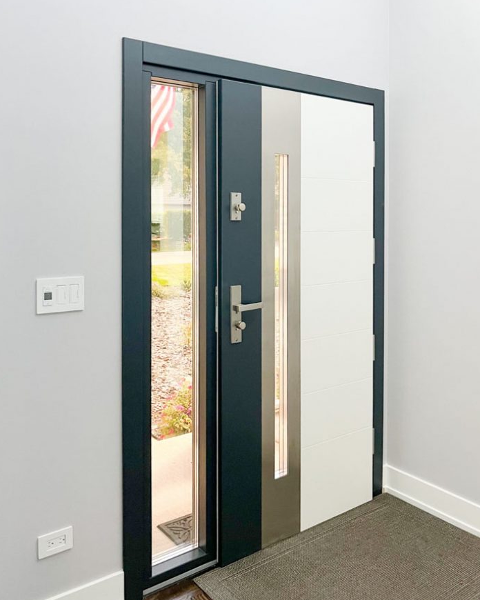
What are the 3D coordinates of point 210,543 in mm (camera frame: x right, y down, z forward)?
(-119, 968, 2337)

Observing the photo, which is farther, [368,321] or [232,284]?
[368,321]

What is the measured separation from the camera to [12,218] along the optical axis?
1792mm

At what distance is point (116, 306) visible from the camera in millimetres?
2028

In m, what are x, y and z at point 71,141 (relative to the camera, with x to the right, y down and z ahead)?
(-0.54, -0.51, 1.88)

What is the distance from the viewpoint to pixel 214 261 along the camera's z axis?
2.26 m

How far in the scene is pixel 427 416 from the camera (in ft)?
9.06

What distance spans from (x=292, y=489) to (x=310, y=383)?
18.0 inches

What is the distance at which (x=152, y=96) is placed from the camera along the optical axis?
6.90 ft

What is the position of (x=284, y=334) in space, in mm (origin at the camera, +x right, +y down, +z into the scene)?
(187, 146, 2469)

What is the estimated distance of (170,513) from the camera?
2306 mm

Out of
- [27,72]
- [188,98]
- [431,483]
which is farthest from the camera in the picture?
[431,483]

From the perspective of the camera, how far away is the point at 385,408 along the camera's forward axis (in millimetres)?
2954

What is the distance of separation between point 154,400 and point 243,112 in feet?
3.76

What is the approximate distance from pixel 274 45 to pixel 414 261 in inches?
45.5

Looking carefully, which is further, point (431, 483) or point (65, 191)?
point (431, 483)

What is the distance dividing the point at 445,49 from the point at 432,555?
2145mm

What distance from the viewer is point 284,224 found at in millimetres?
2424

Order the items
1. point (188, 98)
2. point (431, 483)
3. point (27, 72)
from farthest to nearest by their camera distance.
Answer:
point (431, 483), point (188, 98), point (27, 72)

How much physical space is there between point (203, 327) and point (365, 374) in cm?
94

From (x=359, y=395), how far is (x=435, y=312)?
1.72 feet

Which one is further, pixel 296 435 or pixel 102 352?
pixel 296 435

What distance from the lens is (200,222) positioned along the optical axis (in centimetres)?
225
